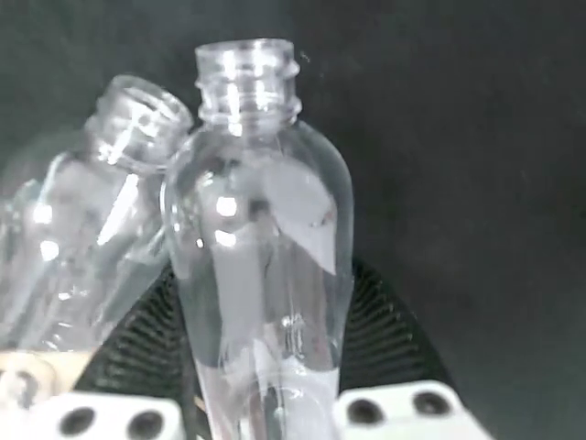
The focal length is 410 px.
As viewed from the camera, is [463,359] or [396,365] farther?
[463,359]

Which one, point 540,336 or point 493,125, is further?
point 540,336

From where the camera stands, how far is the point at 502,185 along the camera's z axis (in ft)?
0.396

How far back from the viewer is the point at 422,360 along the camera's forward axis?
89 millimetres

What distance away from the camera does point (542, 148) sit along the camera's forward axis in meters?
0.114

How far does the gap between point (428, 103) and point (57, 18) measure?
3.79 inches

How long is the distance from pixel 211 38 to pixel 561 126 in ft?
0.308

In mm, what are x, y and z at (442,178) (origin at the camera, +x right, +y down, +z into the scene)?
(45, -11, 120)

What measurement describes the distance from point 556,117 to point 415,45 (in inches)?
1.67

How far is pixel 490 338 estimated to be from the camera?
5.79 inches

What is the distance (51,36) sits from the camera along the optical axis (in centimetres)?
10.5

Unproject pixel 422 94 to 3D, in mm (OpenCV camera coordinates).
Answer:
(35, -31, 108)

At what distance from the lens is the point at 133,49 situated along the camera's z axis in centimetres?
10.7

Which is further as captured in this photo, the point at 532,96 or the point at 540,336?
the point at 540,336

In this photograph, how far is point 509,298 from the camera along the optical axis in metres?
0.139

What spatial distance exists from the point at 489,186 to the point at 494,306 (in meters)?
0.045

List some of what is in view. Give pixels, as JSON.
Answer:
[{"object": "clear open-necked plastic bottle", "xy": [261, 210]}]

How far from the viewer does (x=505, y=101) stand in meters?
0.108
